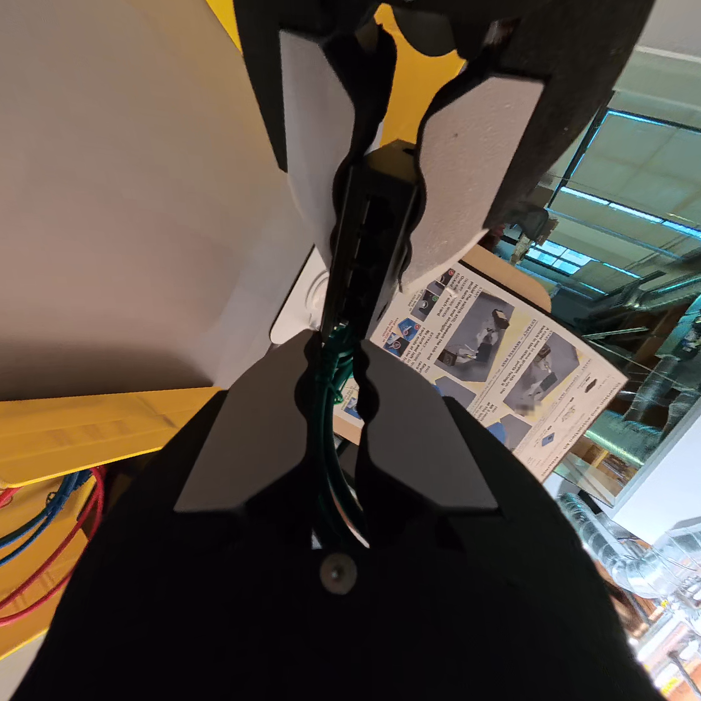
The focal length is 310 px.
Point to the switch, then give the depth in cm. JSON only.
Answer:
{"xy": [369, 235], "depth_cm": 11.7}

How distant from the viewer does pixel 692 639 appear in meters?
1.97

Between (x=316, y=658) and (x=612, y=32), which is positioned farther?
(x=612, y=32)

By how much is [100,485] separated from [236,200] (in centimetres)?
34.3

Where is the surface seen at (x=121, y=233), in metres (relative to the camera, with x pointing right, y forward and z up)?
(-0.191, 0.256, 0.097)

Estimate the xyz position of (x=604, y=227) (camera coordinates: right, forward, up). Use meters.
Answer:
(3.961, 5.017, 1.921)

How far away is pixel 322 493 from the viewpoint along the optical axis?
0.10 meters

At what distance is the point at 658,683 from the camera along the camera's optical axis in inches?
79.08

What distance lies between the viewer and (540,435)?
51.0cm

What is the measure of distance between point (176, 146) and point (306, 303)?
0.31 metres

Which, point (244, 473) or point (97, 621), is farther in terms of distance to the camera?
point (244, 473)

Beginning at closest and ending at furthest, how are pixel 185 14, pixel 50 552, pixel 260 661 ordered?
pixel 260 661, pixel 185 14, pixel 50 552

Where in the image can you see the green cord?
[327,419]

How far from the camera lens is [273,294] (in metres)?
0.47

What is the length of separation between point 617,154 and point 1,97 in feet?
17.23

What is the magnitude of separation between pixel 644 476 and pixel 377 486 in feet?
10.12

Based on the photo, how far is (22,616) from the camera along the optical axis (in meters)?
0.26

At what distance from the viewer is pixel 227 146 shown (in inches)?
11.48

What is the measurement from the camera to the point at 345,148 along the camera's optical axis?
0.10 metres
